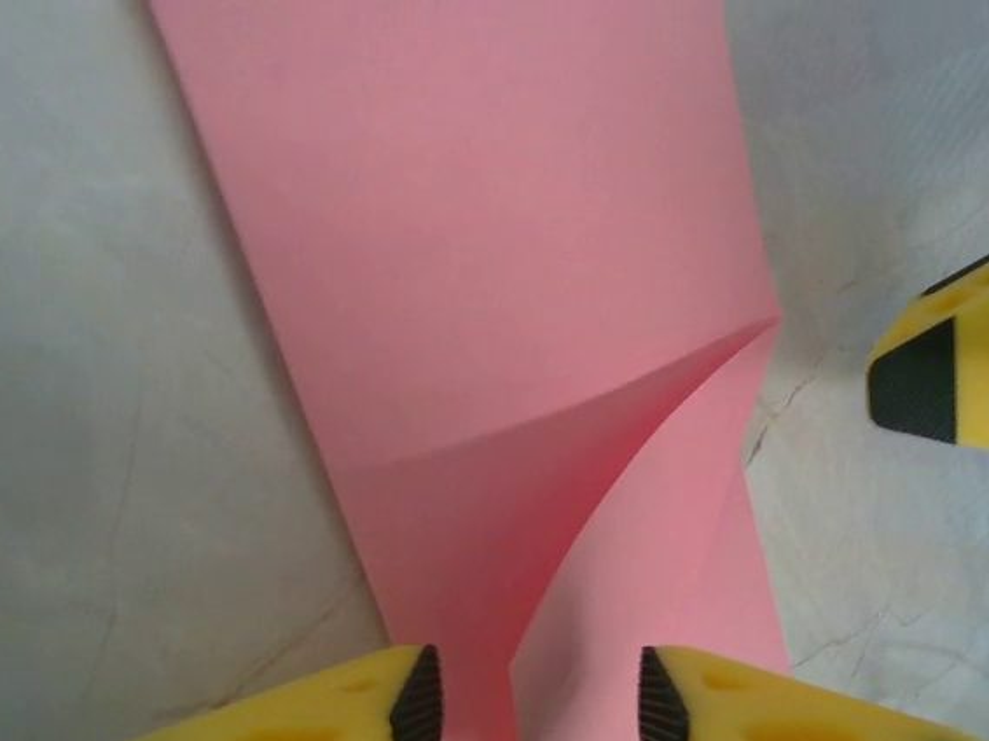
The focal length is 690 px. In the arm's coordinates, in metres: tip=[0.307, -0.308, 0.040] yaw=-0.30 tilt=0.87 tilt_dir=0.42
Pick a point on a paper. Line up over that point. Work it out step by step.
Paper: at (491, 201)
Going straight down, the gripper lands at: (456, 653)
Offset right in the image ≈ 0.005 m
Offset up in the image ≈ 0.074 m
Image right, in the arm's axes = (cos(yaw), sin(yaw)) = (cos(-0.30), sin(-0.30)) = (0.955, -0.296)
Image up, in the arm's axes = (-sin(yaw), cos(yaw)) = (0.296, 0.955)
Move = offset right · image right + offset up · image up = 0.005 · (0.955, -0.296) + 0.074 · (0.296, 0.955) = (0.027, 0.069) m
Goal = tip + move = (0.307, -0.308) + (0.027, 0.069) = (0.334, -0.239) m
Distance to move = √(0.027² + 0.069²) = 0.074 m
Already lined up (within 0.02 m)? 0.074 ≥ 0.02, so no
